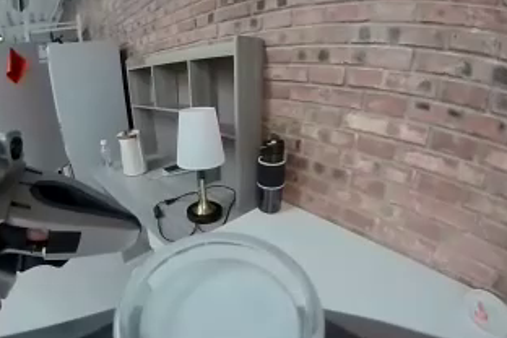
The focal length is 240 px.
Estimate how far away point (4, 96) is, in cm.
102.9
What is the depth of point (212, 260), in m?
0.08
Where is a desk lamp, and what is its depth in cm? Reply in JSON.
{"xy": [202, 151], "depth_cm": 73.2}
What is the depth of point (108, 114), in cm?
163.7
